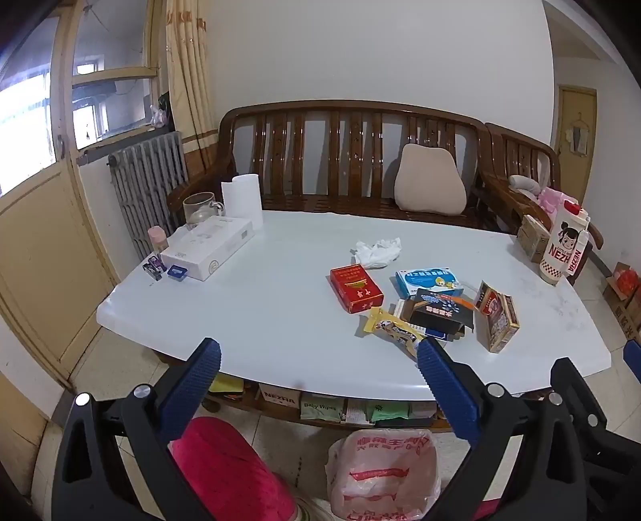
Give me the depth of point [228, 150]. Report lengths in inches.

Roughly 51.5 inches.

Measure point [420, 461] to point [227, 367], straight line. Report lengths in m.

0.525 metres or so.

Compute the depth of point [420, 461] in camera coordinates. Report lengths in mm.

Somewhere near 431 millimetres.

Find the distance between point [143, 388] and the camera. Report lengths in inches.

Point [143, 388] sits about 2.4 inches away.

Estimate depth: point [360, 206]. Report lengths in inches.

It's 50.1 inches away.

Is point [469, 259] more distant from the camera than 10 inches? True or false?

True

